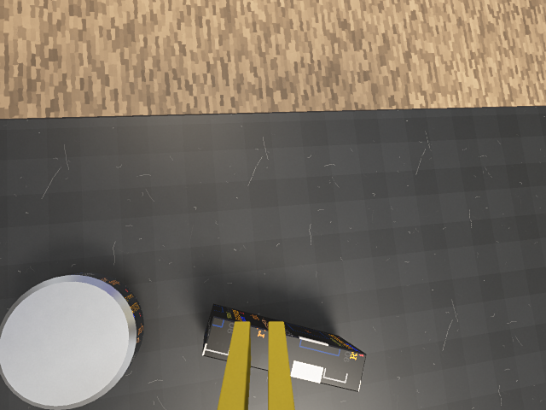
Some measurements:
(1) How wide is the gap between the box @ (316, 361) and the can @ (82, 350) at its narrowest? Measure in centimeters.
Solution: 4.5
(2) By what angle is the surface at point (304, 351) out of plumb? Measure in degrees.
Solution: 90
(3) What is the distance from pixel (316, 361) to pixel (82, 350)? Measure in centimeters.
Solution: 15.3
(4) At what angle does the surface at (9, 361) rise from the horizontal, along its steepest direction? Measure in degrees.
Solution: 0
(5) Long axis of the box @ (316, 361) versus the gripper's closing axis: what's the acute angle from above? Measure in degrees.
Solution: 15
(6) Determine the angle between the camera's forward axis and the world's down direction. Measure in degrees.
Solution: 13
